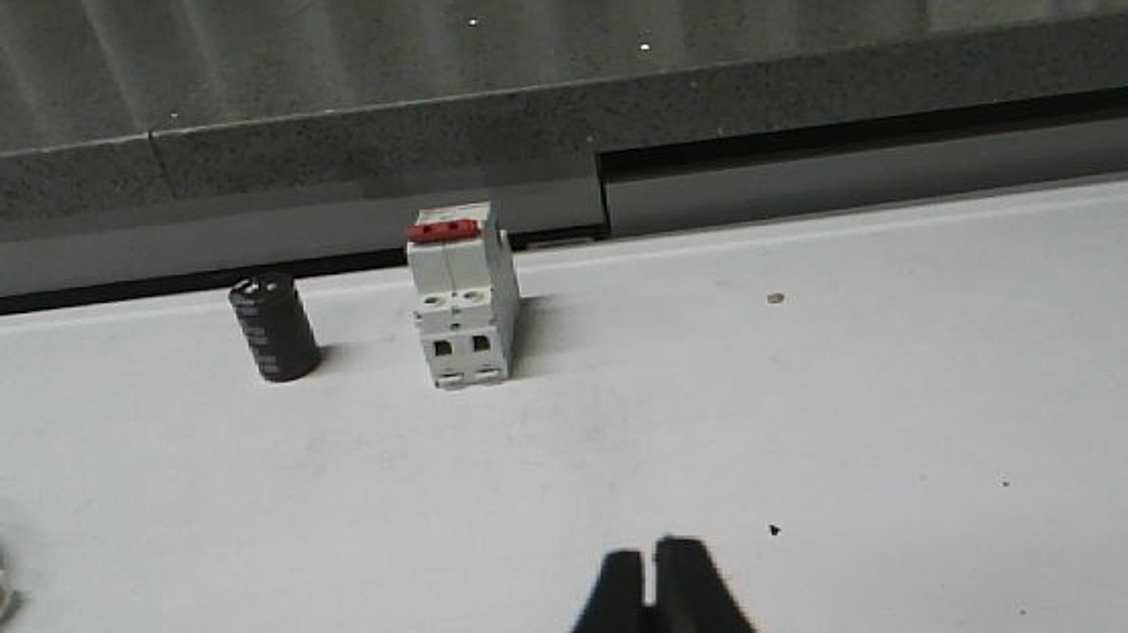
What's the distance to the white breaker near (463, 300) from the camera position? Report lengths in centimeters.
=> ~44.7 cm
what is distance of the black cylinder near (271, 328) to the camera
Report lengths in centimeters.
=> ~47.5 cm
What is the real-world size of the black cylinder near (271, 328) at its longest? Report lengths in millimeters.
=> ~52 mm
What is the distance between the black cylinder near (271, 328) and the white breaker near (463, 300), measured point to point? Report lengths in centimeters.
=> ~9.9 cm
